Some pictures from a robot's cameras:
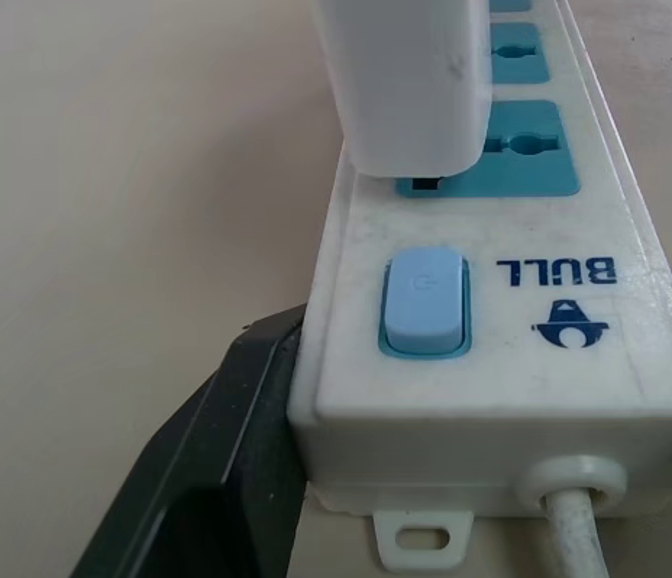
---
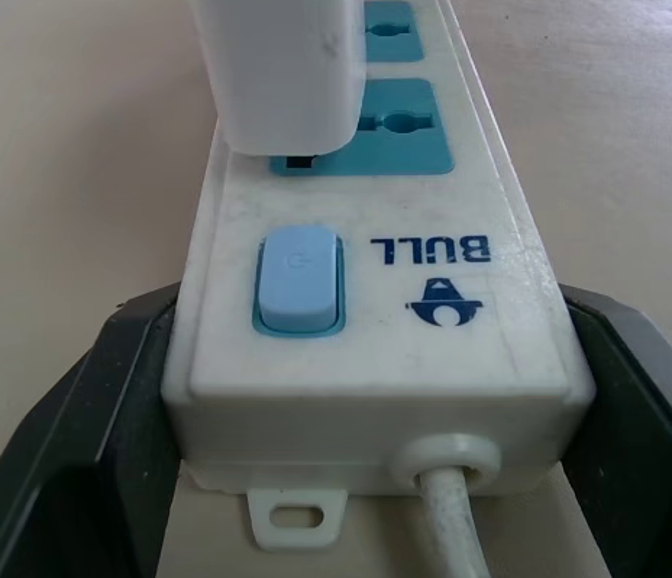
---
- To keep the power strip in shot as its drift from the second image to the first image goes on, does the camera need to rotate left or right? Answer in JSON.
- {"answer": "right"}
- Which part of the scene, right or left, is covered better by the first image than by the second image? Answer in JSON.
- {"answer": "left"}
